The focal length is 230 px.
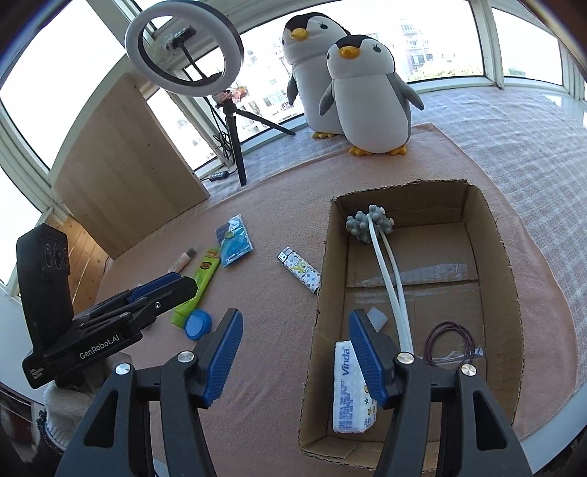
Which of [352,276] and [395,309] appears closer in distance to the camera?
[395,309]

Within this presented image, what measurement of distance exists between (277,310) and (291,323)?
0.086 feet

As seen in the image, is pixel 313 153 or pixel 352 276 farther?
pixel 313 153

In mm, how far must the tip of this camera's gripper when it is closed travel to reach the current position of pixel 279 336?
143

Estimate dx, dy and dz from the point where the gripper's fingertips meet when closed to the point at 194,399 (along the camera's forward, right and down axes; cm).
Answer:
(-6.8, -3.6, 1.3)

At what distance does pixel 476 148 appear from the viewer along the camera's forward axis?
0.268 m

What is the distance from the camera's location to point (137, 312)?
0.405 ft

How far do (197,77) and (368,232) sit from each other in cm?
44.7

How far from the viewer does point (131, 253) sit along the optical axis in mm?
613

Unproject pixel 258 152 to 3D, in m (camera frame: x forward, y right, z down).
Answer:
(0.553, -0.097, -0.273)

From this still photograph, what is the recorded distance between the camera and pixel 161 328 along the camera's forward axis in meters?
0.355

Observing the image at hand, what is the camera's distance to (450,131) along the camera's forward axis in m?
0.313

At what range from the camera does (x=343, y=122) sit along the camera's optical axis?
0.323 meters

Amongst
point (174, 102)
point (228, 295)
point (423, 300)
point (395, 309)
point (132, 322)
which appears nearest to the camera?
point (132, 322)

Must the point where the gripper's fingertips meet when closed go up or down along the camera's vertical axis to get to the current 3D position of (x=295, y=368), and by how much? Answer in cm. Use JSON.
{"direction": "down", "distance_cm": 8.8}

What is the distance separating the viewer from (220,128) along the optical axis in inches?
19.51

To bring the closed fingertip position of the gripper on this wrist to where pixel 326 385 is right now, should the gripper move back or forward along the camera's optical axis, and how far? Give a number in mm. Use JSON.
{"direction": "forward", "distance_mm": 50}

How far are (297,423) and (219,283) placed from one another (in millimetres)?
239

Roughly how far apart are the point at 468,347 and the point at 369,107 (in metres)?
0.332

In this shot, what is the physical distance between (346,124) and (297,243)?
21.3cm

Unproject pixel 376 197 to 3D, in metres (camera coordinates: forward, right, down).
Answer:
(0.233, 0.090, -0.063)

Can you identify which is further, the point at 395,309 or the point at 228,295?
the point at 228,295

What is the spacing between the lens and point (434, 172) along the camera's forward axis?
0.921 feet

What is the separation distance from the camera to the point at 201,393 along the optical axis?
0.062 metres

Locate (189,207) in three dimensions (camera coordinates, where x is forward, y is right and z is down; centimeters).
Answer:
(54.6, -28.0, -12.7)

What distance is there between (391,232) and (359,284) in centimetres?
7.0

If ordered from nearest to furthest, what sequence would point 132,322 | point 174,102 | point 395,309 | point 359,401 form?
point 132,322 < point 359,401 < point 395,309 < point 174,102
